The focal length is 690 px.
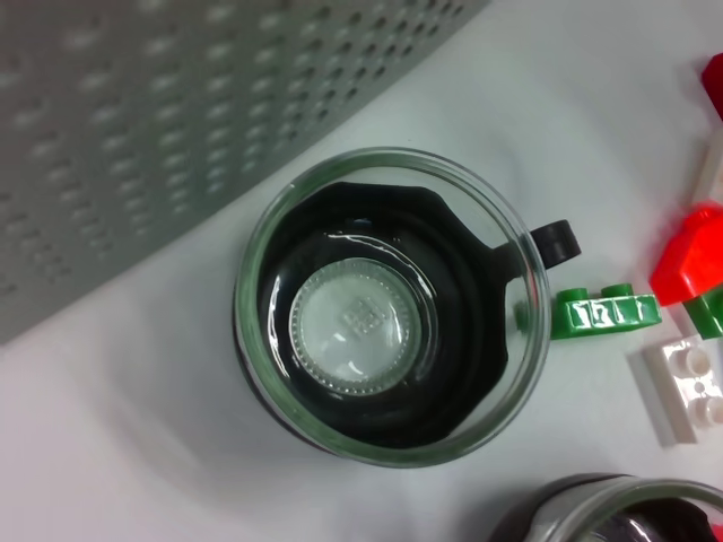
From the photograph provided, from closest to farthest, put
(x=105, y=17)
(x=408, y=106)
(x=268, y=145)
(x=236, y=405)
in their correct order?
(x=105, y=17) < (x=268, y=145) < (x=236, y=405) < (x=408, y=106)

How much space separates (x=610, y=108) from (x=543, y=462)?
0.12 metres

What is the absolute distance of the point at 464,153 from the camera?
22.3 centimetres

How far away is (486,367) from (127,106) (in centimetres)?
11.6

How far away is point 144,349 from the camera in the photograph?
187mm

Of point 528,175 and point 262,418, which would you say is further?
point 528,175

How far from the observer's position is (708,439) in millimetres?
221

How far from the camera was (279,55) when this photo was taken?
0.12 meters

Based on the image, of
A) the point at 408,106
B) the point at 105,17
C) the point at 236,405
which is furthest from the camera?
the point at 408,106

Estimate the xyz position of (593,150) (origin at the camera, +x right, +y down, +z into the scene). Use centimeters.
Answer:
(8.1, -4.2, 23.4)

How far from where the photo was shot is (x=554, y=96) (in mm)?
235

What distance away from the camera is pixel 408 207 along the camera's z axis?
186 millimetres

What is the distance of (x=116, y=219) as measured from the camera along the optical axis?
144 mm

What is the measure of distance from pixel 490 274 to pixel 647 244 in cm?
7.9

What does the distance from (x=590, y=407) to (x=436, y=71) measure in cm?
11.8

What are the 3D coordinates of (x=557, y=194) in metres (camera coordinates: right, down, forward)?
(0.067, -0.027, 0.228)

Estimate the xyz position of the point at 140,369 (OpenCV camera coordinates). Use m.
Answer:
(-0.057, 0.025, 0.186)

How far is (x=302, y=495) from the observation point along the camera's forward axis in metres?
0.19

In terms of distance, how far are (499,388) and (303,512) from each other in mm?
64

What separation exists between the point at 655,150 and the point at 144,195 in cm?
17.9

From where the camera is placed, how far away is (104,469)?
17.9 cm

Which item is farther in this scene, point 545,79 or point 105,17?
point 545,79
